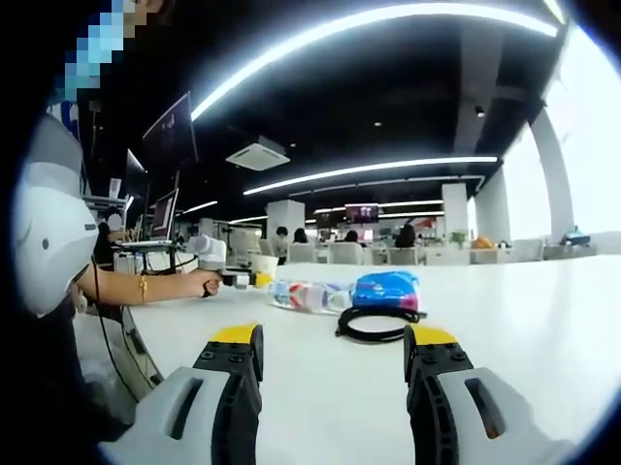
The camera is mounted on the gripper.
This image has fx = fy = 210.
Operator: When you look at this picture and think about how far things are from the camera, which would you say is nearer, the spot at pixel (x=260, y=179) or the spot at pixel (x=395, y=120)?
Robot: The spot at pixel (x=395, y=120)
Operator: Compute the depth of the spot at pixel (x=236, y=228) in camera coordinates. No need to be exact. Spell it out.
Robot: Five hundred twenty-one centimetres
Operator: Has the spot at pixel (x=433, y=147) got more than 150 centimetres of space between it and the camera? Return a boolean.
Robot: True
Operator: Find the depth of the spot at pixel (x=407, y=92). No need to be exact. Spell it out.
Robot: Two hundred twenty-three centimetres
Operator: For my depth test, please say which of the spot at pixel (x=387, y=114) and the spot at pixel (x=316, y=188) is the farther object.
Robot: The spot at pixel (x=316, y=188)
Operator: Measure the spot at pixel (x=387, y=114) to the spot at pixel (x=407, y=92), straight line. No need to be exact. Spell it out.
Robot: Fifty-nine centimetres
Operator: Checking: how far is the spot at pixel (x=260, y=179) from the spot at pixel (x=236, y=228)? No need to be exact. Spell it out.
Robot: One hundred forty-seven centimetres
